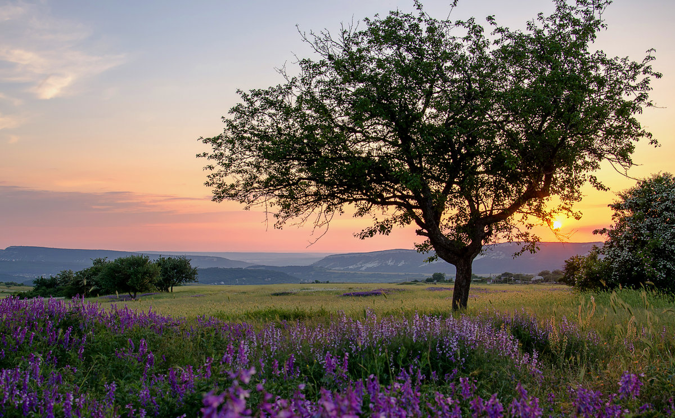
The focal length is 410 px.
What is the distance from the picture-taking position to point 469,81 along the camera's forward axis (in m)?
13.5

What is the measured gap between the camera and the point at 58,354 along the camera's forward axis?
21.1ft

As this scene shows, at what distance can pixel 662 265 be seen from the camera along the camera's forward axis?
18000 millimetres

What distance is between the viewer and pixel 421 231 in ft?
49.7

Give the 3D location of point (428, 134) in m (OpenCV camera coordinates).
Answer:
(2.85, -2.32, 12.88)

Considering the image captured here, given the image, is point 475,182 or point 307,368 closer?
point 307,368

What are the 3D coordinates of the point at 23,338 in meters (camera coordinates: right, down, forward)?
(-4.92, 2.03, 6.44)

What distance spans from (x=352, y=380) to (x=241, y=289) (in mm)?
48237

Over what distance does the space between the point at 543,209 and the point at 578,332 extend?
7.91 m

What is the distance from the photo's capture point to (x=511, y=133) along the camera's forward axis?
41.5 feet

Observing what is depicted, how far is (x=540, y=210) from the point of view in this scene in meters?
14.4

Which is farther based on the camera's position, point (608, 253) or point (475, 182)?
point (608, 253)

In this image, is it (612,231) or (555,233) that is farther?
(612,231)

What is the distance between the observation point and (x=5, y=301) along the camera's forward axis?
29.2ft

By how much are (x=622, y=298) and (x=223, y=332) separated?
13511 millimetres

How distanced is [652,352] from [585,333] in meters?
1.01

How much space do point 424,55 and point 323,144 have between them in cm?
511

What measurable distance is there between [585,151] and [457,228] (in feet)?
15.5

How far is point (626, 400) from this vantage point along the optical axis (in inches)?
165

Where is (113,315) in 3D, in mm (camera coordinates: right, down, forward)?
(-4501, 2146, 8266)

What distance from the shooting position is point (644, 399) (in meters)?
4.44

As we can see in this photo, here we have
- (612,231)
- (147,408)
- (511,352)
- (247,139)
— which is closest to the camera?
(147,408)

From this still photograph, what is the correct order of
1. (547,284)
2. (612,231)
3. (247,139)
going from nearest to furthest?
1. (247,139)
2. (612,231)
3. (547,284)
